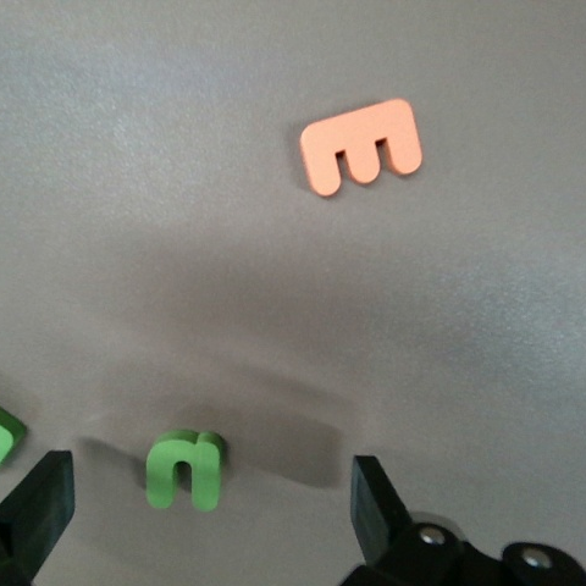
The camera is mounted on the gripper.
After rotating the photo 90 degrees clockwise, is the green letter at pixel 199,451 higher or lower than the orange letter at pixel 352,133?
Higher
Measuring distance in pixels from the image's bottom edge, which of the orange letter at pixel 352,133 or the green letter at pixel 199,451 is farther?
The orange letter
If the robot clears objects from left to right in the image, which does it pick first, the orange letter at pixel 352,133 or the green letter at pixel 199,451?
The green letter
